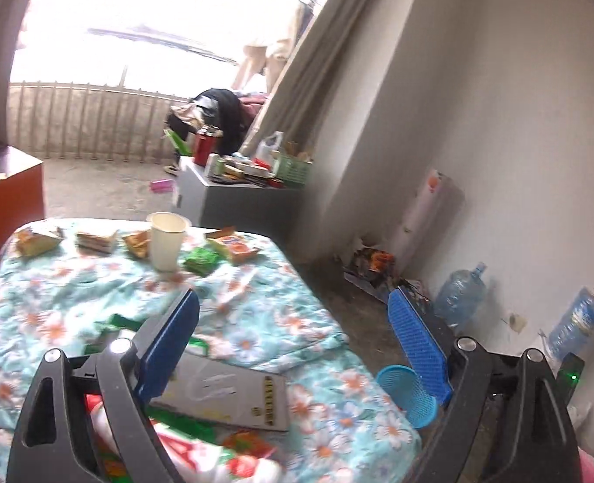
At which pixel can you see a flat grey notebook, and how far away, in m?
[228,393], 0.254 m

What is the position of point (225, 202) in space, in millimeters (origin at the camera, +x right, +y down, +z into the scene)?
(-306, -164, 1118)

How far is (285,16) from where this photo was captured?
4.726 ft

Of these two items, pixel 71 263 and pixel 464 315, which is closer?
pixel 71 263

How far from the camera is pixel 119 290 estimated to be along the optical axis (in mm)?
335

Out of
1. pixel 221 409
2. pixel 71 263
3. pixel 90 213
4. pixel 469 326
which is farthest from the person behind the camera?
pixel 469 326

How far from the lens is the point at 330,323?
47.4 cm

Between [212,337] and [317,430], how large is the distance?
194mm

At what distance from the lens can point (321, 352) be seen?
0.408 meters

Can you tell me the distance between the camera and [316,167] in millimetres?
1487

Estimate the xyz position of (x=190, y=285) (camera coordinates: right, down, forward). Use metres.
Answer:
(-0.172, 0.074, 0.410)

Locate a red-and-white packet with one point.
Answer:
(206, 463)

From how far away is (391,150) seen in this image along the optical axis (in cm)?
149.5

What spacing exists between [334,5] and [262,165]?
3.305ft

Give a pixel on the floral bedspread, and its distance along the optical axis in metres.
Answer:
(259, 319), 0.415 metres

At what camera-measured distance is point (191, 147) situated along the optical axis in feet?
4.787

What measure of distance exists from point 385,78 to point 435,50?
0.572 m

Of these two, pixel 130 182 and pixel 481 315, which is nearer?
pixel 481 315

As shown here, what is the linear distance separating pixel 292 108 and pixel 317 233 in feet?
2.390

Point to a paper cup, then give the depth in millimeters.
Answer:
(167, 244), 394 millimeters

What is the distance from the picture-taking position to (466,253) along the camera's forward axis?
1.432m
